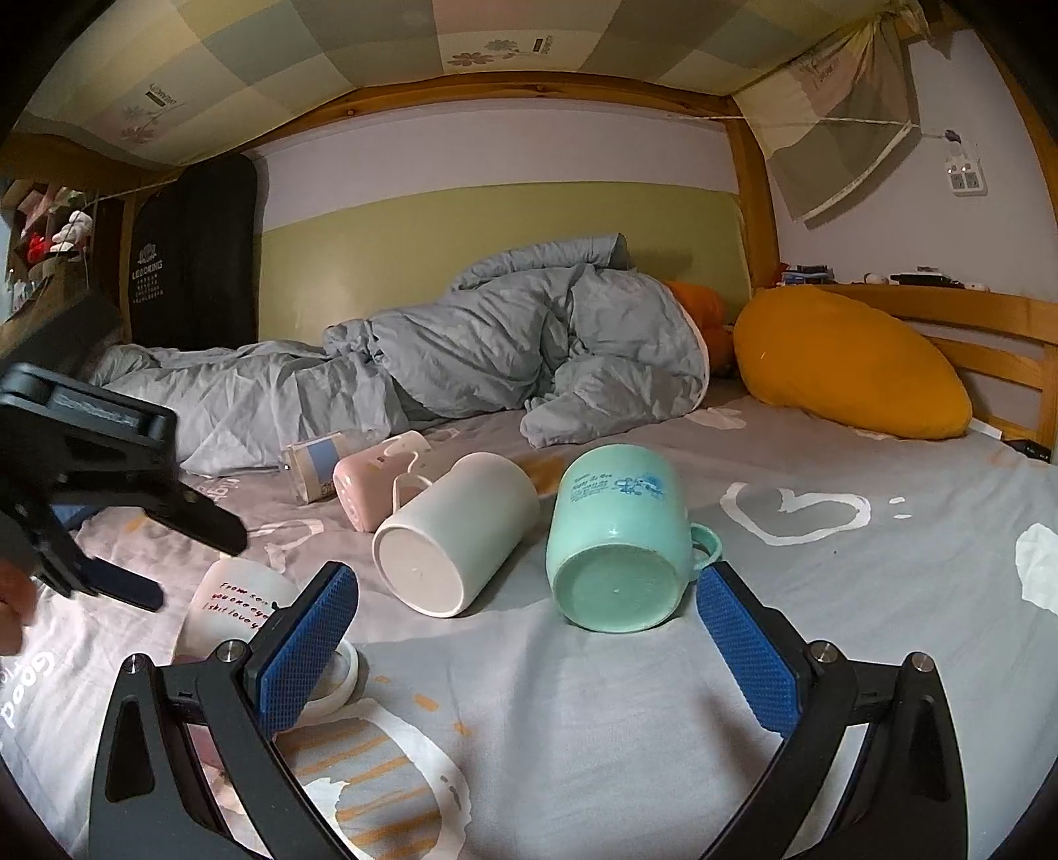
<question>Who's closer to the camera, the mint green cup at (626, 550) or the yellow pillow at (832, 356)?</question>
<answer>The mint green cup, it seems.</answer>
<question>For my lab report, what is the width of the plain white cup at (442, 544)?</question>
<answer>About 7.2 centimetres, judging by the image.</answer>
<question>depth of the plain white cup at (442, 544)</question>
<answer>It's 22.7 centimetres away.</answer>
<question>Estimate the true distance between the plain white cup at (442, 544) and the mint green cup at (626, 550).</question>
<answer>Just about 10.4 centimetres.</answer>
